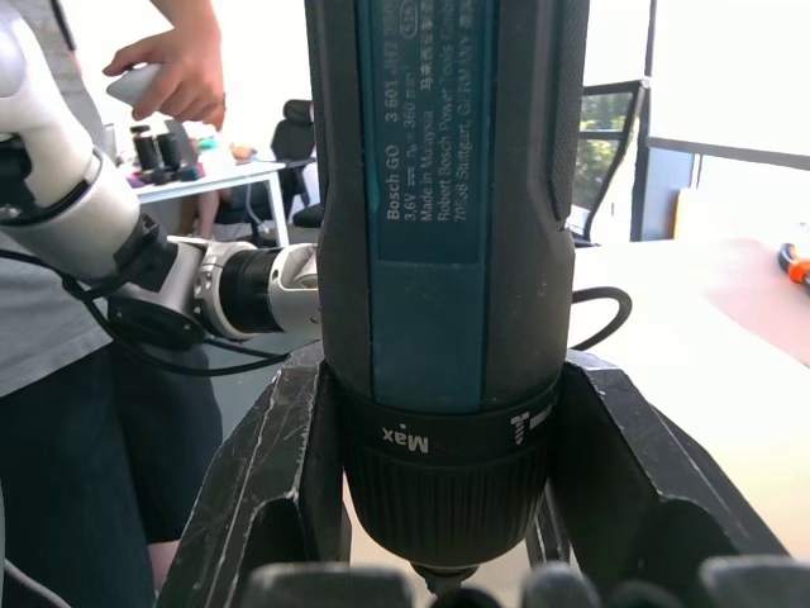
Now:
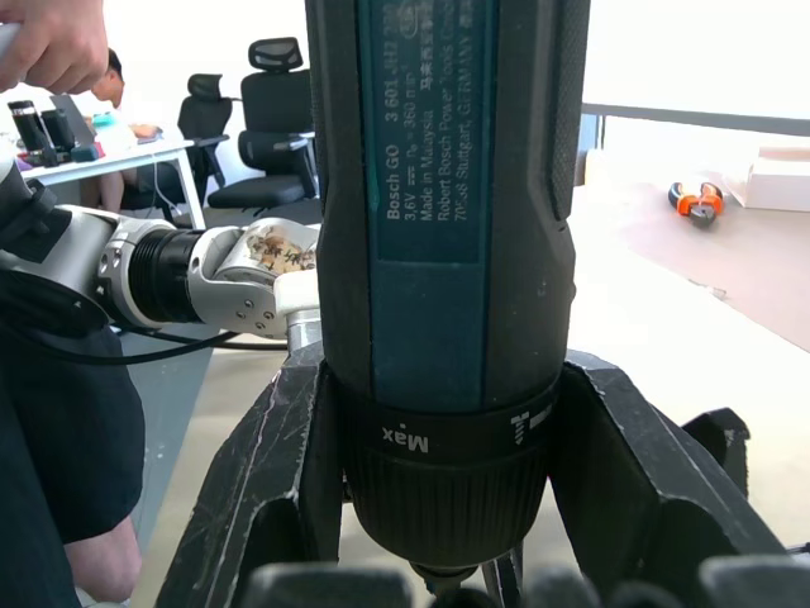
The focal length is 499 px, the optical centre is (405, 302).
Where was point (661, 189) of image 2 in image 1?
[769, 248]
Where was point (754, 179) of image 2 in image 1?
out of view
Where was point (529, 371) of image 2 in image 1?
on the gripper
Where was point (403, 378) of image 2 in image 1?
on the gripper
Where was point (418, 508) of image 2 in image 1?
on the gripper
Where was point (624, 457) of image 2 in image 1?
on the gripper
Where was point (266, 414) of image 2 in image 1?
on the gripper
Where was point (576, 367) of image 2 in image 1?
on the gripper
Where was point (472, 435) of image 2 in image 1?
on the gripper
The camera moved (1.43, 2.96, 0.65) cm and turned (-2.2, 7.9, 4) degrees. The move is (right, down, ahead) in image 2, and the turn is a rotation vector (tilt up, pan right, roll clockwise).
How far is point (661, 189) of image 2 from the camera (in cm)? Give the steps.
In image 1: (769, 248)
Lens distortion: small
Without the rotation = (769, 248) rotated by (2.2, -7.9, -4) degrees = (670, 213)
Shift in y = 213 − 189 = 24 px
Pixels from centre = 213 − 302 = -89 px
Depth = (focal length × move down − pixels from centre × move ahead) ÷ shift = (499 × 2.96 − (-89) × 0.65) ÷ 24 = (1477.04 − (-57.85)) ÷ 24 = 1534.89 ÷ 24 = 64.0 cm
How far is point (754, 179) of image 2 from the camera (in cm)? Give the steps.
In image 1: out of view, so can't triangulate
Depth ≈ 53.4 cm
